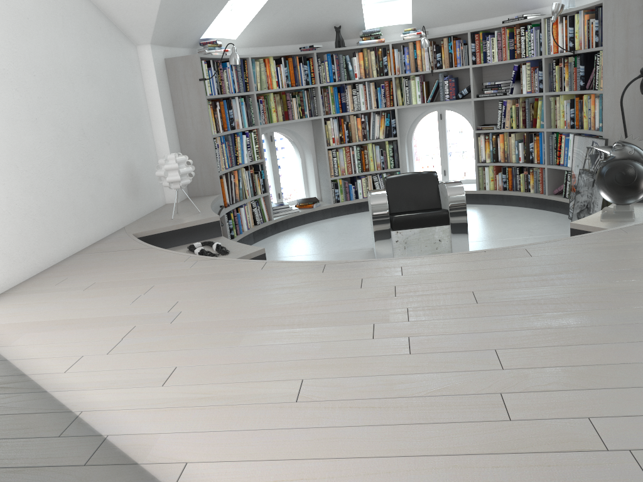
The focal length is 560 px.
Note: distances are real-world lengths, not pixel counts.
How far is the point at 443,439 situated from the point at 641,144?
2.93 m

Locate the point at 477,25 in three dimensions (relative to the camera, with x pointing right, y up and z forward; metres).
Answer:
(1.86, 2.37, 6.64)

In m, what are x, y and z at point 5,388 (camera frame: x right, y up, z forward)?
(-1.11, -0.58, 1.95)

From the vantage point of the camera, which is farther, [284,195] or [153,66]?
[284,195]

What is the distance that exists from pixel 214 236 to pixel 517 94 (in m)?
3.83

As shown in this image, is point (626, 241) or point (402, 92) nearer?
point (626, 241)

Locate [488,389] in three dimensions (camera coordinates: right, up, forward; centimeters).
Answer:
(47, -47, 158)

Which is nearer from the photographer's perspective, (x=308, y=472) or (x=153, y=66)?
(x=308, y=472)

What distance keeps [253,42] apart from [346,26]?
3.88ft

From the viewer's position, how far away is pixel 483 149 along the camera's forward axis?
6.64 metres

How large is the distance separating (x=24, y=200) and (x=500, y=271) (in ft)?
9.04

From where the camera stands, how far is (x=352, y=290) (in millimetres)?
2491

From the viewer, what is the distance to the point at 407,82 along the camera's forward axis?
22.6 ft

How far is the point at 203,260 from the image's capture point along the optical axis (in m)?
3.26

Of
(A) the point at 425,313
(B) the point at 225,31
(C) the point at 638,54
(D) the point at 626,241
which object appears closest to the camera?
(A) the point at 425,313

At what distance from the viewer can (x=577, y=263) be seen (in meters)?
2.48

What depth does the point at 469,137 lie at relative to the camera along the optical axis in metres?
30.6

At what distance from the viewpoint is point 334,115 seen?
6.85 metres

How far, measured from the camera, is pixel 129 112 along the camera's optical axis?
4801 millimetres

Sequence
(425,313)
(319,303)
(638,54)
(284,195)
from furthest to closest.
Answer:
(284,195) → (638,54) → (319,303) → (425,313)

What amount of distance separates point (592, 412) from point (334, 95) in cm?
587

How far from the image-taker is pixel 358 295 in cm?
242

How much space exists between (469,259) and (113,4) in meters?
3.48
